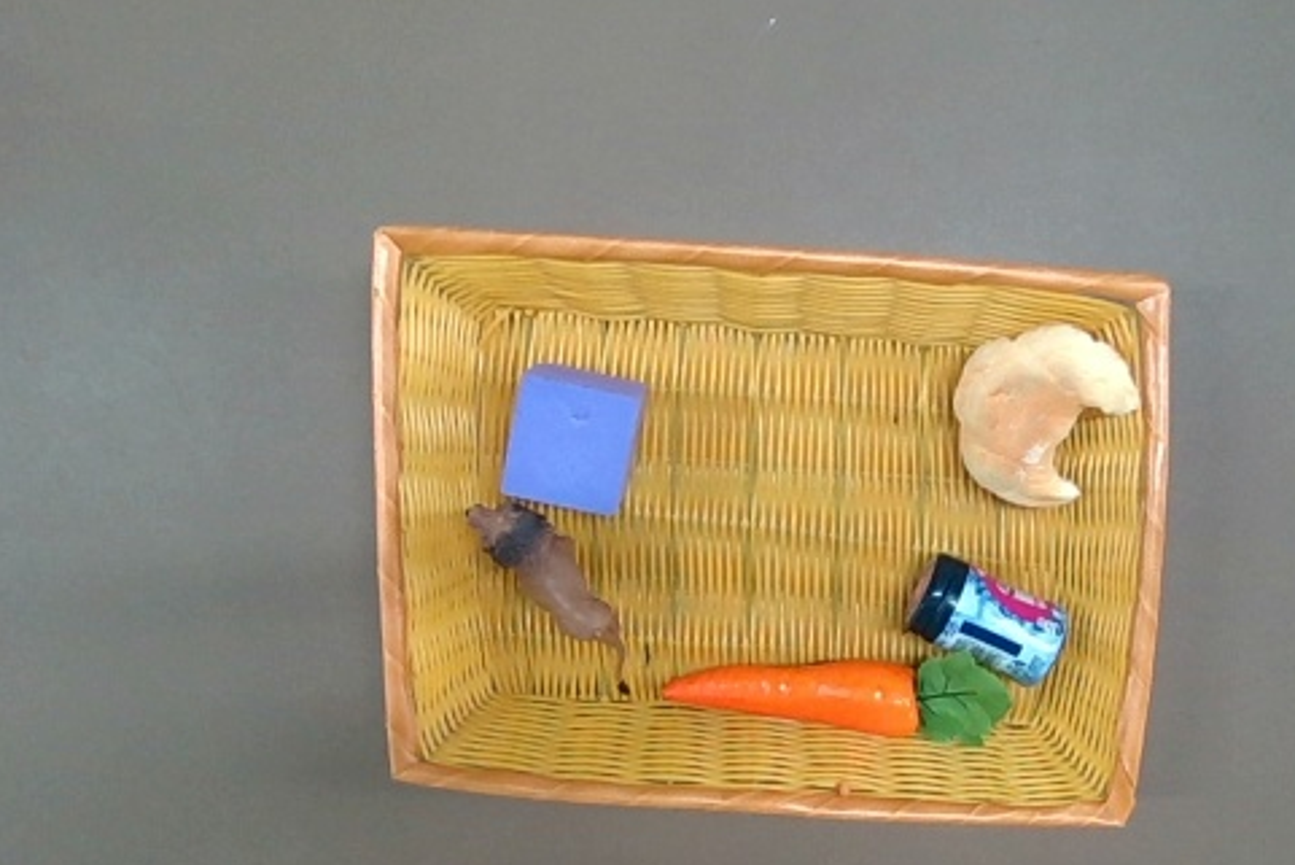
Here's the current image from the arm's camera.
* **the purple cube at (580, 416) aperture needed:** 5.9 centimeters.
* **width (the yellow basket at (800, 481)):** 39.4 centimeters.
